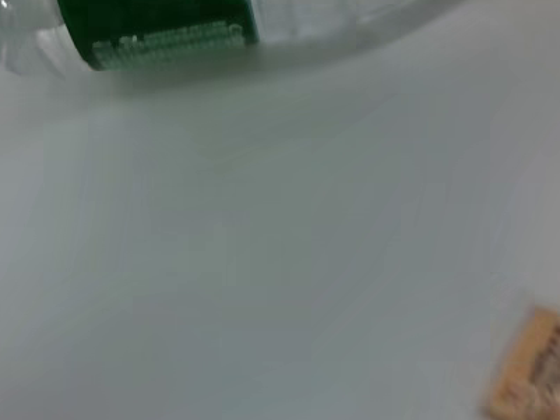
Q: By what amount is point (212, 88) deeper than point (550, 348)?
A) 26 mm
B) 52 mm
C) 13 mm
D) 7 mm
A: B)
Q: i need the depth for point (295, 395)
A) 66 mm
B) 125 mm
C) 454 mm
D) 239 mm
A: D)
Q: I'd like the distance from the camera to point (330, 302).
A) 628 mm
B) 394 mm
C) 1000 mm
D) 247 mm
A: D)
